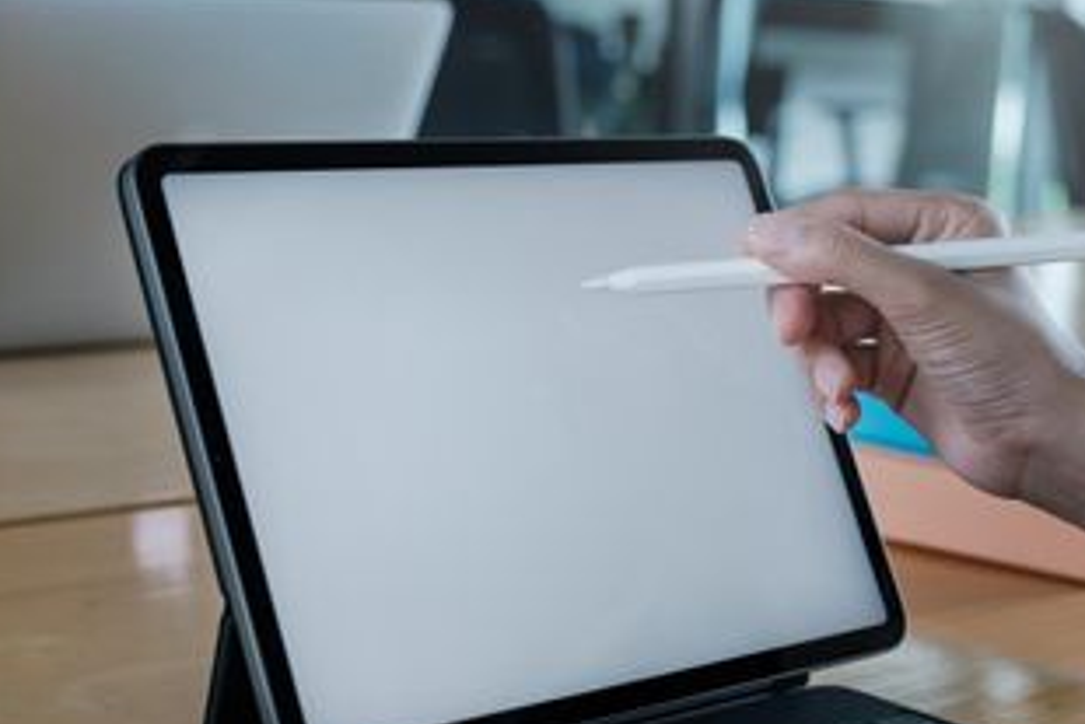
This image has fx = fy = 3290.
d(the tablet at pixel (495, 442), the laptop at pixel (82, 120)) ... 60.2 centimetres.
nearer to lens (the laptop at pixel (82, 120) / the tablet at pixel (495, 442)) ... The tablet.
